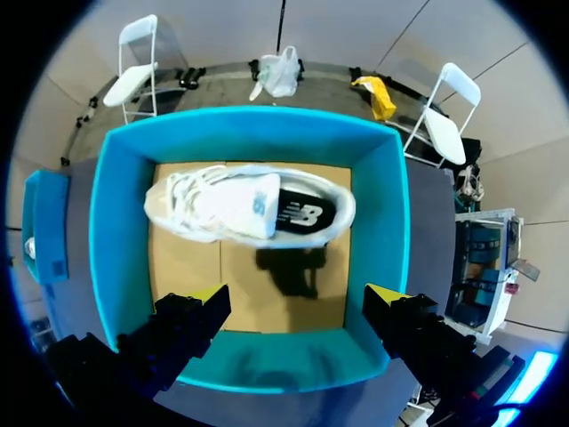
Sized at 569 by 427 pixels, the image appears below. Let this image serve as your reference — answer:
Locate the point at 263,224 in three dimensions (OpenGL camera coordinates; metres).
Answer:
(-0.032, -0.006, -0.176)

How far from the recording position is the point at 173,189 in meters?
0.182

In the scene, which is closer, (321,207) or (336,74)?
(321,207)

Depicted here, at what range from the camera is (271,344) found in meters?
0.236

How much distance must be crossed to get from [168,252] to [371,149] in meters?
0.350

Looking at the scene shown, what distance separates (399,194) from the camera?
0.589 feet

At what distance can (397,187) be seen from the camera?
182 millimetres

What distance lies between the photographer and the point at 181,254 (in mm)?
260

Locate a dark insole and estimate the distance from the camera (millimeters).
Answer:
(299, 213), 249 millimeters

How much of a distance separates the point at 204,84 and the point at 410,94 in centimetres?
190.5

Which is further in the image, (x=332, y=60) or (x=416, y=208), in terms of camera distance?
(x=332, y=60)

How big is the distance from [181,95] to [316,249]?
61.66 inches

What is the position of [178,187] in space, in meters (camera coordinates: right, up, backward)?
(-0.137, 0.036, -0.182)

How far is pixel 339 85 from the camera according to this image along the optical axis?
1.200 metres

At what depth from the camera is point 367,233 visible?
249 millimetres

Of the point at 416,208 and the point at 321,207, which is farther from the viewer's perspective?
the point at 416,208

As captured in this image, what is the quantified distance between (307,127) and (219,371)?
0.306 m

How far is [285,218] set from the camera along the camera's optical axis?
24.8 centimetres
